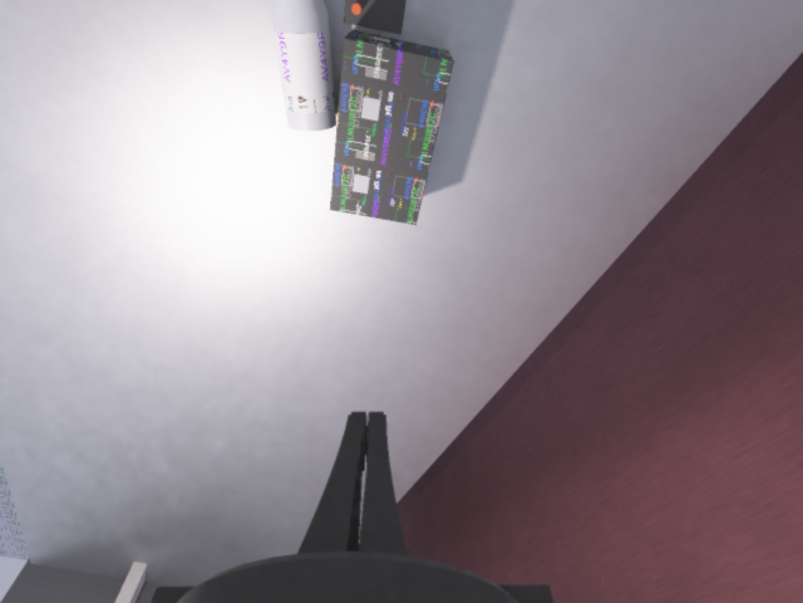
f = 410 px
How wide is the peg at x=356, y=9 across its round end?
about 7 mm
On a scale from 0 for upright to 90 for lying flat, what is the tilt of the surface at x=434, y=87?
about 90°
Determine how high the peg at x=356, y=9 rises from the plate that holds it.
about 10 mm
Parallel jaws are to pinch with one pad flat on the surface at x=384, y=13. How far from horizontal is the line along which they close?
about 90°
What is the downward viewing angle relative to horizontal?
about 52°
